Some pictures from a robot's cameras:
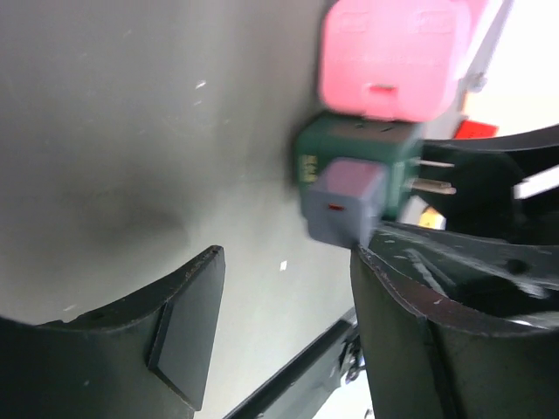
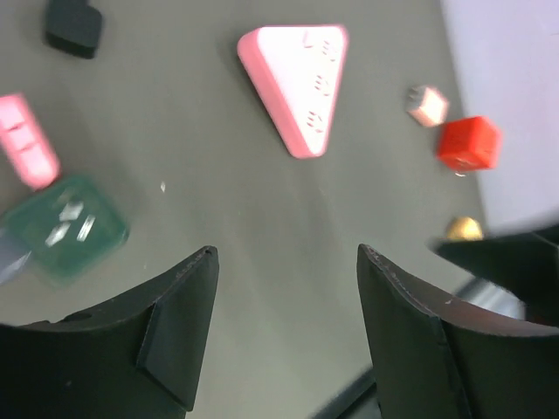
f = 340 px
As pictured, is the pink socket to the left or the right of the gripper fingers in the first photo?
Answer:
right
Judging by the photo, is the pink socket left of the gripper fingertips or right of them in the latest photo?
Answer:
left
